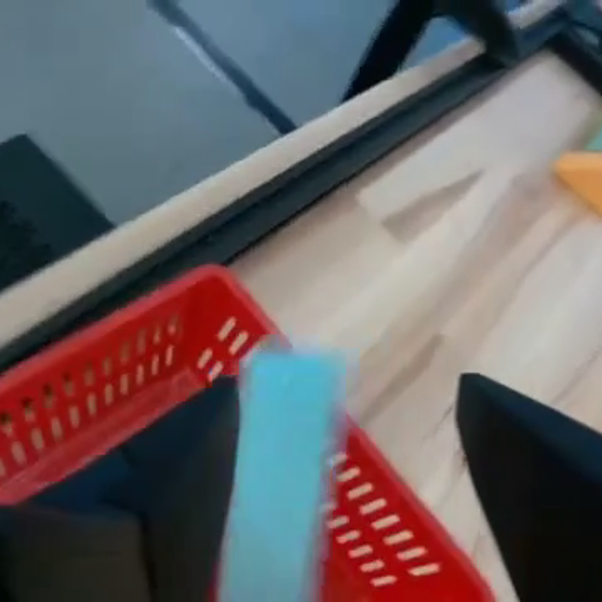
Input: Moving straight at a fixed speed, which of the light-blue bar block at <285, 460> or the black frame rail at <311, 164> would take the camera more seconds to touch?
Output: the black frame rail
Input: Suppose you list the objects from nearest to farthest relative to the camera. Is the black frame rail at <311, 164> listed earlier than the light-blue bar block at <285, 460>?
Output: no
